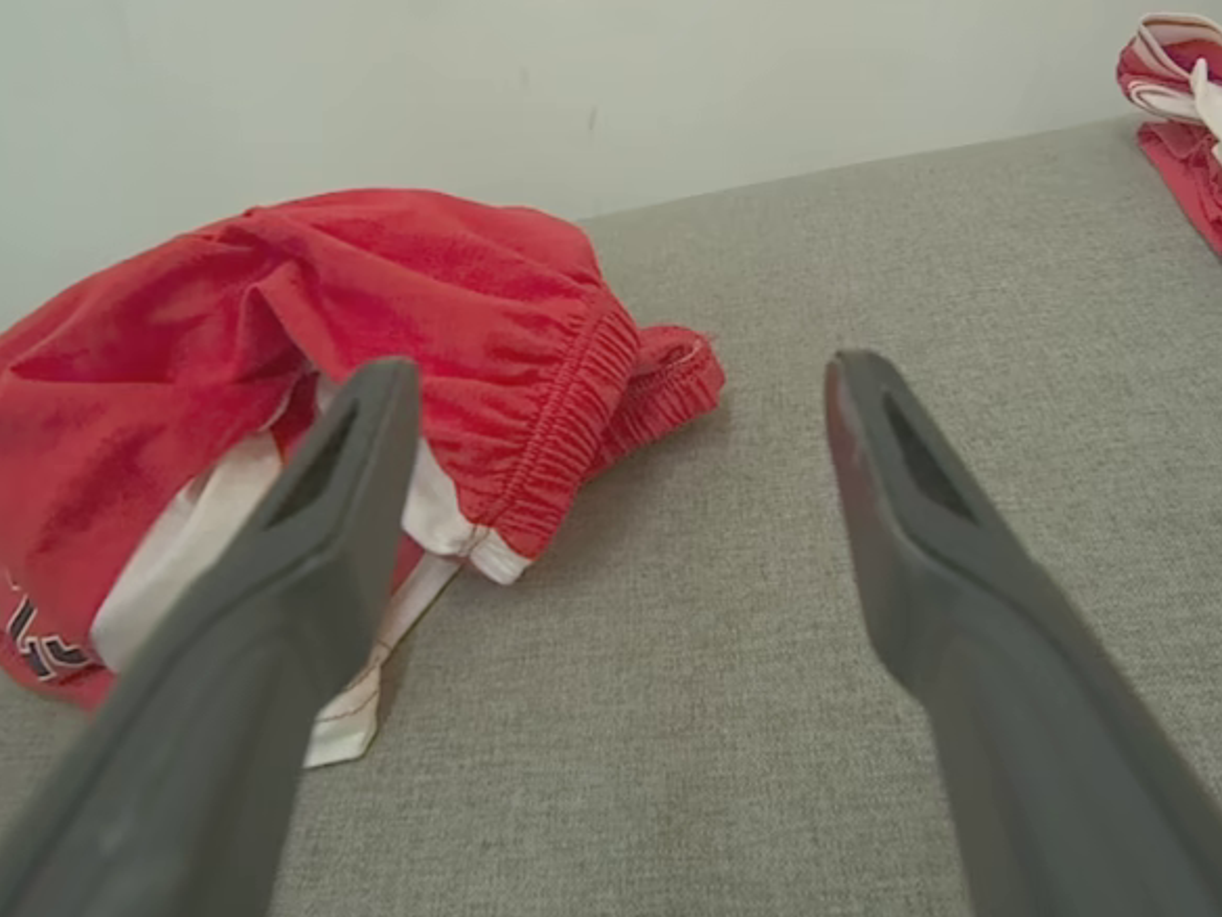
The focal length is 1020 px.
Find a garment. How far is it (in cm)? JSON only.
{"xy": [114, 423], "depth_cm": 21.7}
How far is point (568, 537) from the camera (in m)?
0.27
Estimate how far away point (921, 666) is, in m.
0.08
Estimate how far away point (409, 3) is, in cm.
60.3
